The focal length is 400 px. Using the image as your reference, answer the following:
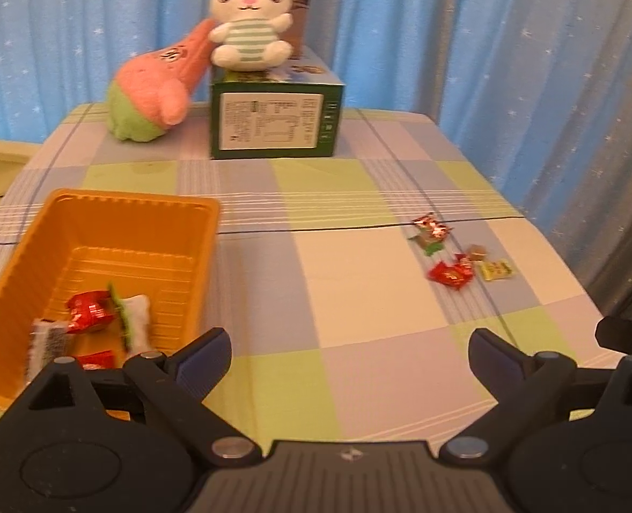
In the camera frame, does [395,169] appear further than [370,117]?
No

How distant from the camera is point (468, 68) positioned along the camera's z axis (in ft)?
2.74

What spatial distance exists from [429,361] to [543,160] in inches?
35.32

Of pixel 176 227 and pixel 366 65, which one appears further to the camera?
pixel 366 65

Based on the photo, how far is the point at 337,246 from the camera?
0.49 metres

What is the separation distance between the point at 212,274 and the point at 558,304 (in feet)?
1.43

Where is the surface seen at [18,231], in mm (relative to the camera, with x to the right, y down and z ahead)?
(-396, -27, 422)

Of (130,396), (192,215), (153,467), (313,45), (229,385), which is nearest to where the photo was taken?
(153,467)

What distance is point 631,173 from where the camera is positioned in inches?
35.09

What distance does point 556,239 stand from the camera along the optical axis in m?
1.16

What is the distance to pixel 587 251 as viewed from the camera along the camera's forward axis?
109.8cm

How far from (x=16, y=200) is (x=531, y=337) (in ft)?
2.35

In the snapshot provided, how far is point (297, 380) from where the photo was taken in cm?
35.4

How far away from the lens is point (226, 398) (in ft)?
1.08

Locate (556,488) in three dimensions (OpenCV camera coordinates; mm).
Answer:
(35, 36, 44)

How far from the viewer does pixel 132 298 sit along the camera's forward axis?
377 mm

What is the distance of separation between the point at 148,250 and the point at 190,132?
30.0cm

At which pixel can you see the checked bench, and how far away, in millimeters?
(361, 283), 452 millimeters

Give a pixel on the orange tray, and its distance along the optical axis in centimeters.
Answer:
(93,239), 42.2 centimeters
